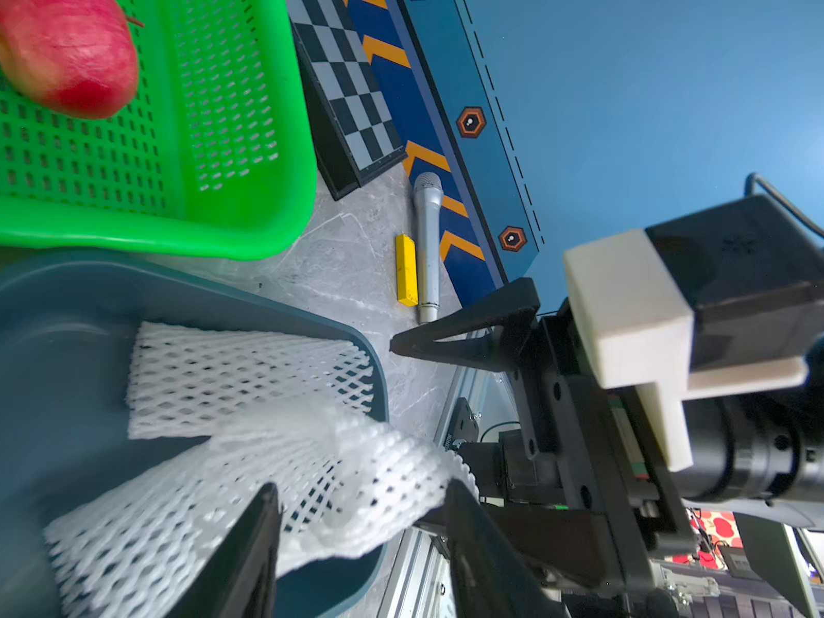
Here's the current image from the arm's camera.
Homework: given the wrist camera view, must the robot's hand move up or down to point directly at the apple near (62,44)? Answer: up
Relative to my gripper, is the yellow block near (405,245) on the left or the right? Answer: right
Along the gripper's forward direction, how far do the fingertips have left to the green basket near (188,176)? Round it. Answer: 19 centimeters
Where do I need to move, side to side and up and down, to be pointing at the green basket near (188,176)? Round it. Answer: left: 12 centimeters; up: 5 centimeters
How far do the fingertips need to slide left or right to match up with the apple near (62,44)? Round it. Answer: left: 14 centimeters
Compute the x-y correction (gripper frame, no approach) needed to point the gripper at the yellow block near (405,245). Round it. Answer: right: 6 centimeters; down: 6 centimeters
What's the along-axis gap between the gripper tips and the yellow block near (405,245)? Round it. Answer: 40 centimeters
